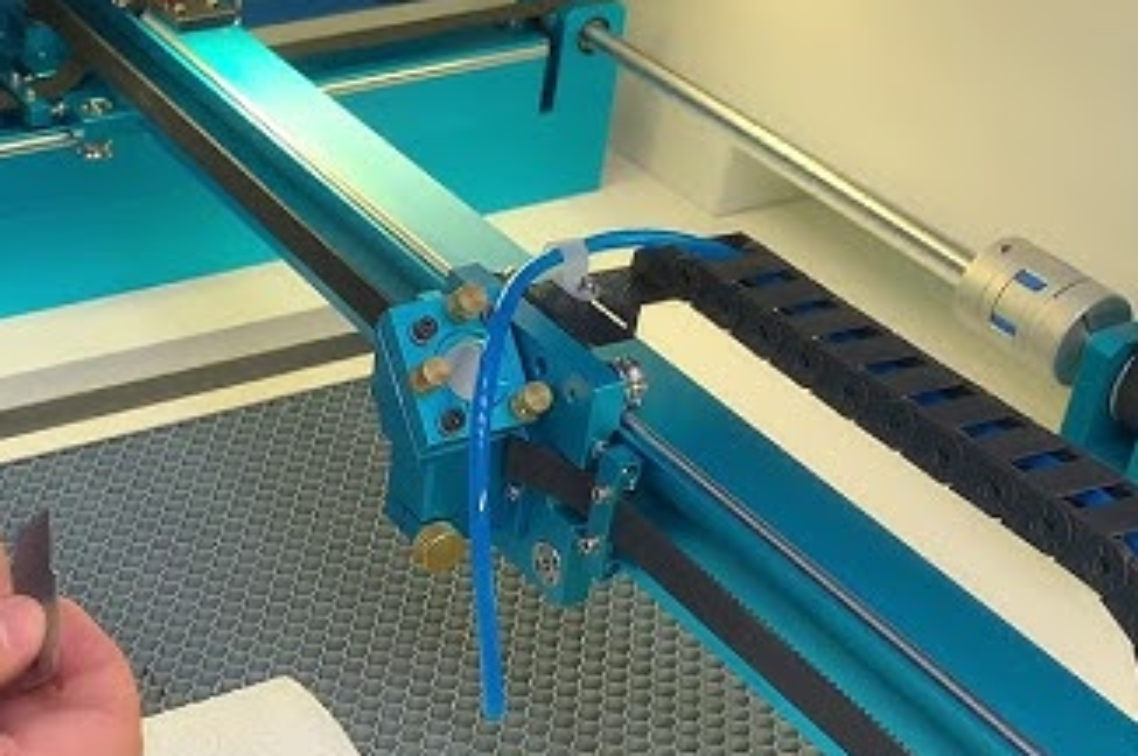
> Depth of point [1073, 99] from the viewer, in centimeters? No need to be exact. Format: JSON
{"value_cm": 157}
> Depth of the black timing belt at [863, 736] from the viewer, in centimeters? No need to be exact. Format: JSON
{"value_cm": 115}
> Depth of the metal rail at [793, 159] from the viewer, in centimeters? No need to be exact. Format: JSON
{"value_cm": 168}
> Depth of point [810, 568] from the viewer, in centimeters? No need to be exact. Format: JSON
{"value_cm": 118}
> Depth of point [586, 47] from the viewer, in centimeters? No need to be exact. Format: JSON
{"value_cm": 183}
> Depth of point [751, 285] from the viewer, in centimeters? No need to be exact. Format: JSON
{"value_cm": 128}
